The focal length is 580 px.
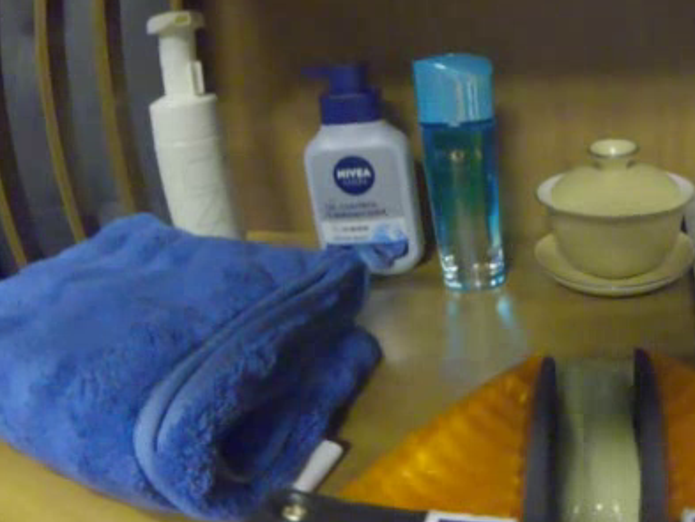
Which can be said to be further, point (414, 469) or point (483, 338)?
point (483, 338)

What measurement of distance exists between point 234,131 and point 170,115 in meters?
0.099

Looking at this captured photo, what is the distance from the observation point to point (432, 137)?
273mm

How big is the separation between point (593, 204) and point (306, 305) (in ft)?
0.462

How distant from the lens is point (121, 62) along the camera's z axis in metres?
0.327

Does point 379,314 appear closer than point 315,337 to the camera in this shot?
No

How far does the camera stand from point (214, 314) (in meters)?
0.207

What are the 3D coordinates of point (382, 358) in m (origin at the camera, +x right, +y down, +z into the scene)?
(0.014, 0.051, 0.267)

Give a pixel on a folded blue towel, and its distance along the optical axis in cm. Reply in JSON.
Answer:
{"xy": [160, 356], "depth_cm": 18.3}

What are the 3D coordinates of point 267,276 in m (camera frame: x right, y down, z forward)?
(-0.033, 0.008, 0.234)

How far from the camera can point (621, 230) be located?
0.242 meters

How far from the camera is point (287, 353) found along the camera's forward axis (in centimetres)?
20.1

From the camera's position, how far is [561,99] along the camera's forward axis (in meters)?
0.315

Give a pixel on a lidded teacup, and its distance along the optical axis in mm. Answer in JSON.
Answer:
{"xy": [614, 209], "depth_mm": 241}

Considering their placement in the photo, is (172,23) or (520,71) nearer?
(172,23)

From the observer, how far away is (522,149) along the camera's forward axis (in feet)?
1.106

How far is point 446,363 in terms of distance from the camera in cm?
25.4

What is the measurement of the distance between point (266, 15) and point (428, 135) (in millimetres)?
179

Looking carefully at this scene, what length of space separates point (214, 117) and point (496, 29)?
0.593ft
